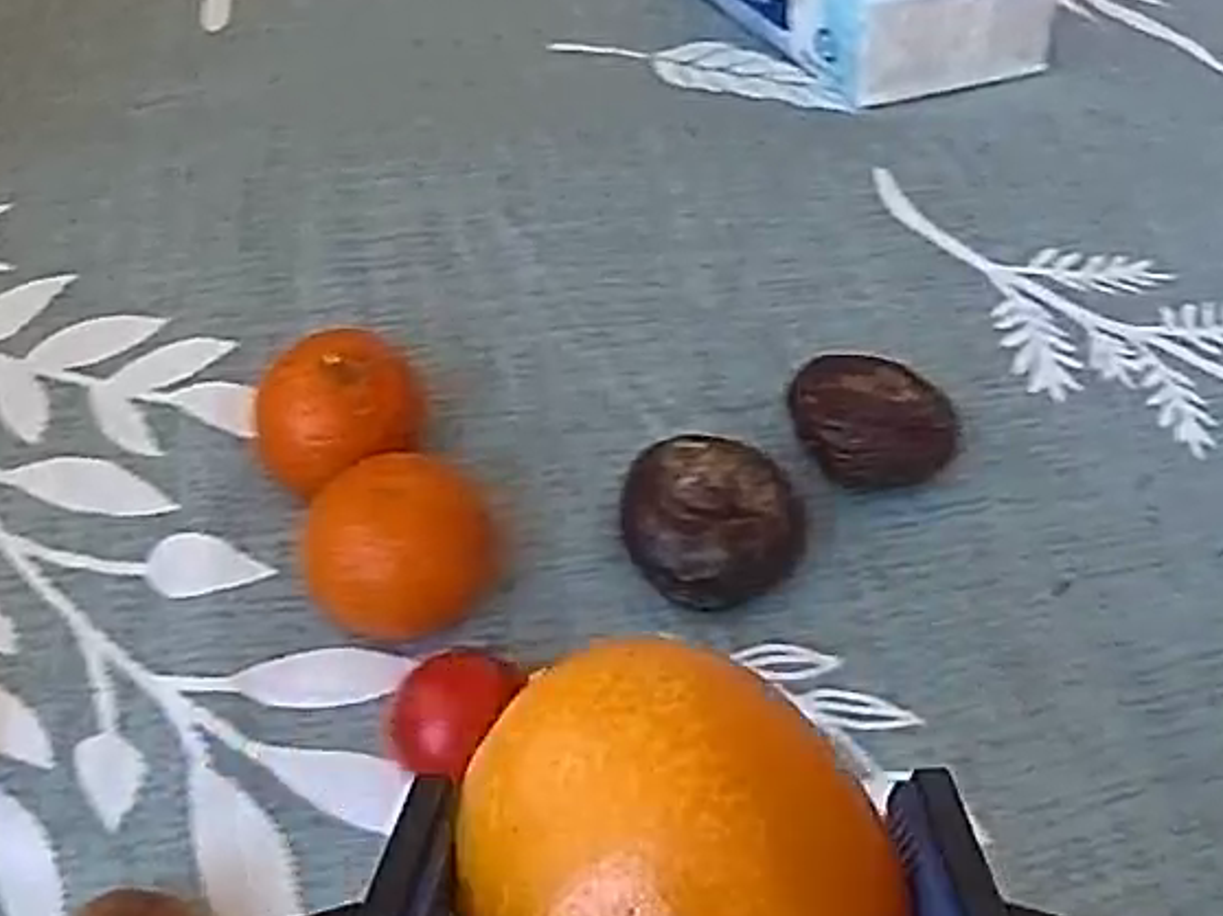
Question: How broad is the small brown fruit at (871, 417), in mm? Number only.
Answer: 39

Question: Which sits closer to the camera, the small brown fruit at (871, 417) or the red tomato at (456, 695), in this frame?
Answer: red tomato

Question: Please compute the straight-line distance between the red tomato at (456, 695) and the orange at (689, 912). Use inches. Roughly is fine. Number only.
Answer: 6

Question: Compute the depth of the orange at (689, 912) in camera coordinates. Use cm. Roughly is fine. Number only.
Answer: 10

